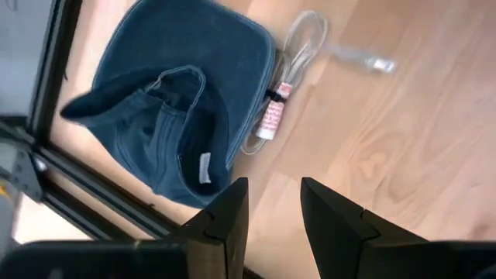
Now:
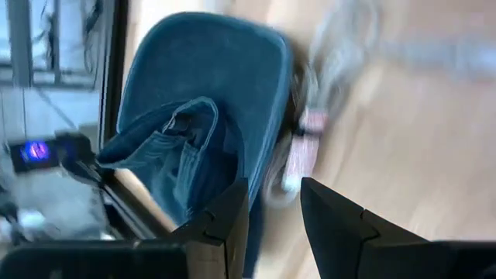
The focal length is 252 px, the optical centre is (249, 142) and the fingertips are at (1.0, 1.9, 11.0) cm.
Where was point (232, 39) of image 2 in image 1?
[216, 21]
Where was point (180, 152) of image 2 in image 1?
[157, 111]
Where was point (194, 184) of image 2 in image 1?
[180, 137]
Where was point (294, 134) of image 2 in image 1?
[272, 100]
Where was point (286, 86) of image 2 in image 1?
[271, 65]
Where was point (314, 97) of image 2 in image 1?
[286, 74]
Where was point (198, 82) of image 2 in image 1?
[183, 52]
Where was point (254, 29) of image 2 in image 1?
[237, 17]
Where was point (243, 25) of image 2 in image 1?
[228, 11]
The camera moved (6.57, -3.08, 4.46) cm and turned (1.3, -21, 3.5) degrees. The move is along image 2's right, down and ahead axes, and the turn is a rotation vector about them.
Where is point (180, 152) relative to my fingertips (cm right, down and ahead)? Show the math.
Match in image 1: (157, 111)
Lens distortion: small
With the camera's turn undone = (157, 111) rotated by (-1.3, 21, -3.5) degrees = (252, 121)
Shift in x = 252 - 180 = 72 px
Pixels from centre = 252 - 249 = 3 px
Depth = (focal length × move right - pixels from centre × move ahead) / shift = (252 × 6.57 - 3 × 4.46) / 72 = (1655.64 - 13.38) / 72 = 1642.26 / 72 = 22.8 cm
Right of the camera = (x - centre x) × depth / focal length = (180 - 249) × 22.8 / 252 = -6.2 cm
Down from the camera = (y - centre y) × depth / focal length = (152 - 142) × 22.8 / 252 = 0.9 cm
Offset = (right, down, depth) - fingertips = (-6.2, 0.9, 22.8) - (1.0, 1.9, 11.0) = (-7.2, -1.0, 11.8) cm
Between the fingers? no
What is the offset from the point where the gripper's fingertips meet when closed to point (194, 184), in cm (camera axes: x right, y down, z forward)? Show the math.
Match in image 1: (180, 137)
Lens distortion: small
With the camera's turn undone = (180, 137) rotated by (-1.3, 21, -3.5) degrees = (274, 144)
Shift in x = 274 - 194 = 80 px
Pixels from centre = 274 - 249 = 25 px
Depth = (focal length × move right - pixels from centre × move ahead) / shift = (252 × 6.57 - 25 × 4.46) / 80 = (1655.64 - 111.5) / 80 = 1544.14 / 80 = 19.3 cm
Right of the camera = (x - centre x) × depth / focal length = (194 - 249) × 19.3 / 252 = -4.2 cm
Down from the camera = (y - centre y) × depth / focal length = (184 - 142) × 19.3 / 252 = 3.2 cm
Offset = (right, down, depth) - fingertips = (-4.2, 3.2, 19.3) - (1.0, 1.9, 11.0) = (-5.2, 1.3, 8.3) cm
Between the fingers? no
